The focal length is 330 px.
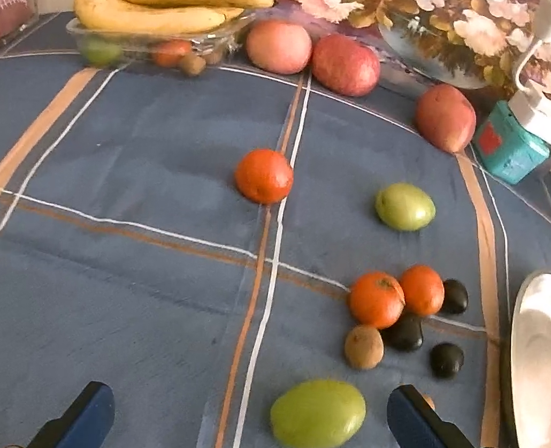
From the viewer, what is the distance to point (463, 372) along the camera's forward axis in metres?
0.204

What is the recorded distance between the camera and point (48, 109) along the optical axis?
25.1 cm

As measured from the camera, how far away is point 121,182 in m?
0.220

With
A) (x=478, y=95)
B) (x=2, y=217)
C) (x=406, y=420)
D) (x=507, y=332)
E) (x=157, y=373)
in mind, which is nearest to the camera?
(x=406, y=420)

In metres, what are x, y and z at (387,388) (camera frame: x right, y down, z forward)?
(0.075, 0.102, 0.184)

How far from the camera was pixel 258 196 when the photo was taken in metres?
0.226

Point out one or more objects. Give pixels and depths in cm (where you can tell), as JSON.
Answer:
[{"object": "large green fruit", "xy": [318, 423], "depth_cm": 13.8}, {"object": "clear tray", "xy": [146, 47]}]

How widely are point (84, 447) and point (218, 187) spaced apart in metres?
0.193

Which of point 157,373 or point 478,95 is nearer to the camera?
point 157,373

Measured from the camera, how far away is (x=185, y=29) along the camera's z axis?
272 mm

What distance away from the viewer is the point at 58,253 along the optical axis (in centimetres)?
17.9

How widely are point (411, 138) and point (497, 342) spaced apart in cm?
22.7

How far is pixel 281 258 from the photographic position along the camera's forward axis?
0.710 ft

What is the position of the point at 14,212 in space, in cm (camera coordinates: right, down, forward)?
(-18.8, -1.8, 18.6)

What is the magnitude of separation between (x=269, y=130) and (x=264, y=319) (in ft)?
0.551

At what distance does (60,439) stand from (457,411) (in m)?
0.245

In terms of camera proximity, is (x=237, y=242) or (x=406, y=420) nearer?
(x=406, y=420)

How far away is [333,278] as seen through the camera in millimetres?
218
